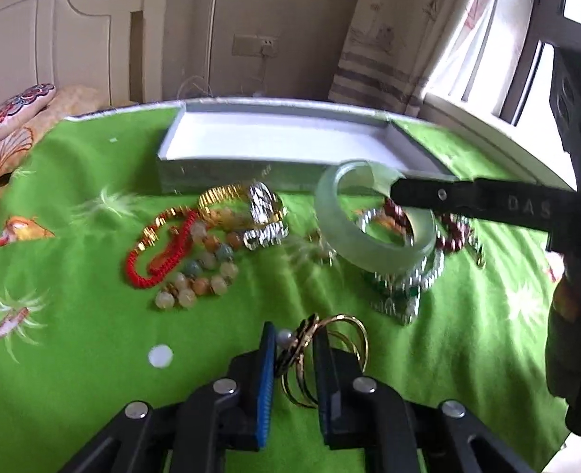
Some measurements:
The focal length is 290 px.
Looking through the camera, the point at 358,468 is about 0.093 metres away.
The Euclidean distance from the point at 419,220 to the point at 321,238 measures 0.068 metres.
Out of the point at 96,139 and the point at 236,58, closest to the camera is the point at 96,139.
